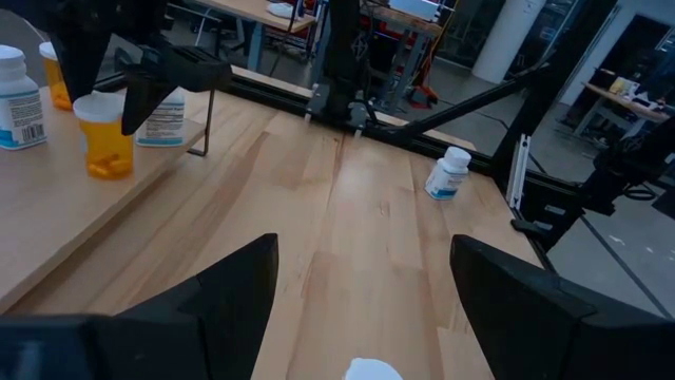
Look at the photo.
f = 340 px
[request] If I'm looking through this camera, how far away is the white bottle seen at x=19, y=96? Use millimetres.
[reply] About 295 mm.
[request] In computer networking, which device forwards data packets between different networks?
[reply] A router
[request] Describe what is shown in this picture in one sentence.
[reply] A robot's gripper camera looks over a wooden table in a workshop, with white and orange bottles on it and another black robot gripper at the upper left.
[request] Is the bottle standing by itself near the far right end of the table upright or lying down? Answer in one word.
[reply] Upright
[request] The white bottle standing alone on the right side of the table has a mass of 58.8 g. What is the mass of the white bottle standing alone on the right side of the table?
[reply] The bottle's mass is 58.8 g.
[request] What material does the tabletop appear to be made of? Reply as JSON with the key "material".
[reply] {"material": "wood"}
